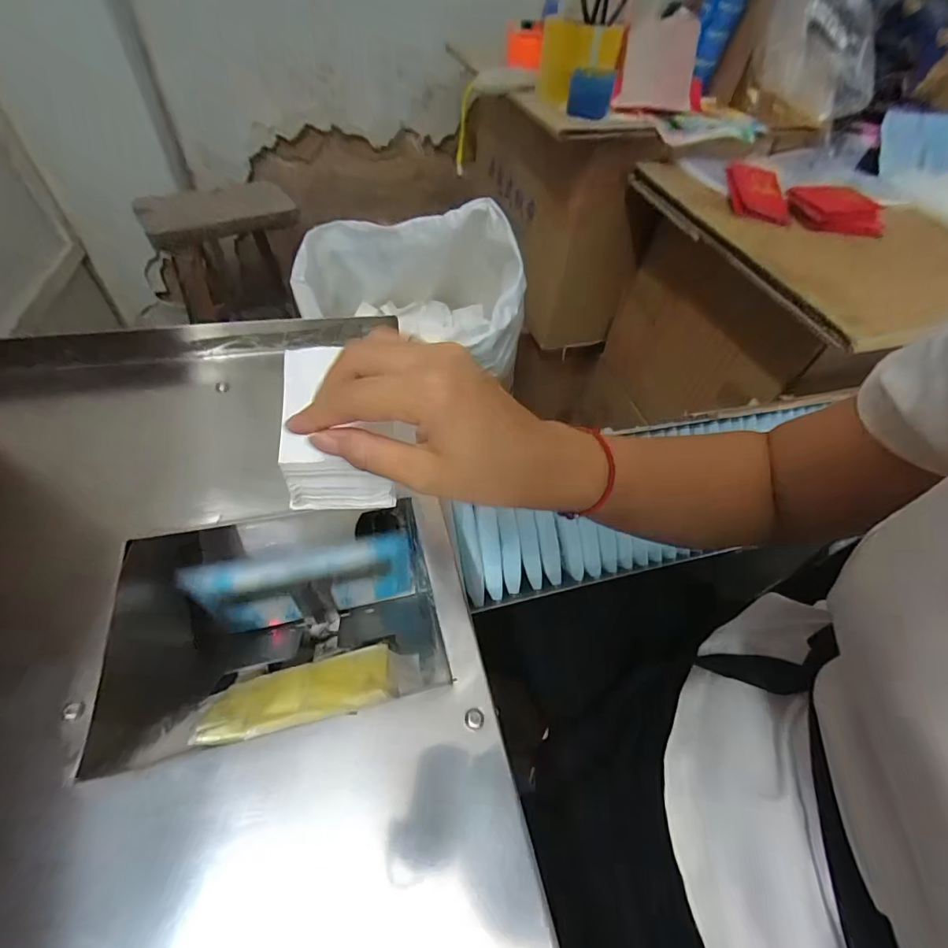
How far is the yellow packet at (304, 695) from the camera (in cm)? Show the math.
Endpoints: (196, 724), (392, 672)
Actual size ≈ 11.8 cm
Size in pixels = √((392 − 196)² + (724 − 672)²) = 203 px
Focal length ≈ 450 px
Depth = focal length × actual size ÷ size in pixels = 450 × 11.8 ÷ 203 = 26.2 cm
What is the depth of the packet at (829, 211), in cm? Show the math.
Endpoints: (788, 205), (883, 214)
Actual size ≈ 13.4 cm
Size in pixels = √((883 − 788)² + (214 − 205)²) = 95 px
Depth = focal length × actual size ÷ size in pixels = 450 × 13.4 ÷ 95 = 63.5 cm
